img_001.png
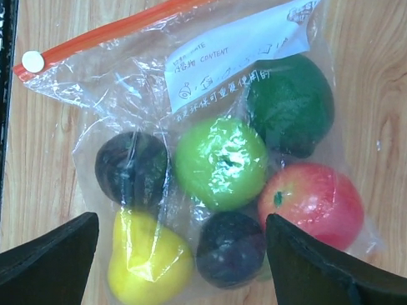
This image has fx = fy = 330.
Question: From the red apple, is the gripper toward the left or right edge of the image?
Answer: Left.

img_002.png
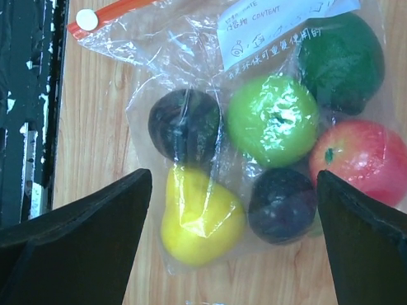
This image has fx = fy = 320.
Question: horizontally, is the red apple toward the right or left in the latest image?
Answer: Right.

